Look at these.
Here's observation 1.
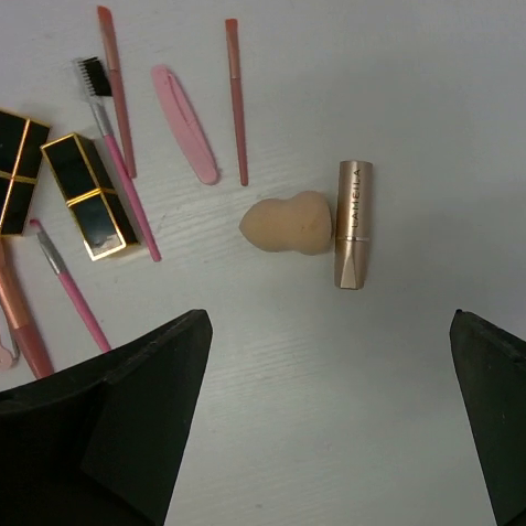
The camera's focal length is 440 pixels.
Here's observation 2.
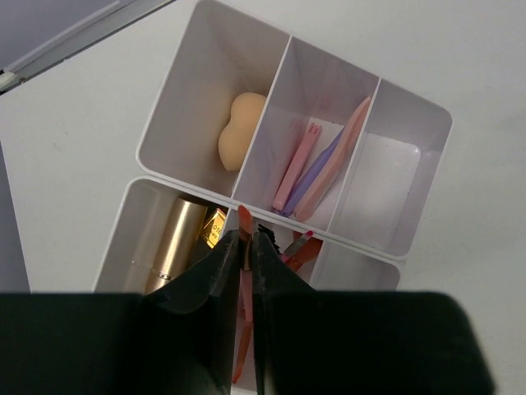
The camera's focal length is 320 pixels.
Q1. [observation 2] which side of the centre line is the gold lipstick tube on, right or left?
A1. left

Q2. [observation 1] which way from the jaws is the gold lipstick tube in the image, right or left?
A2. right

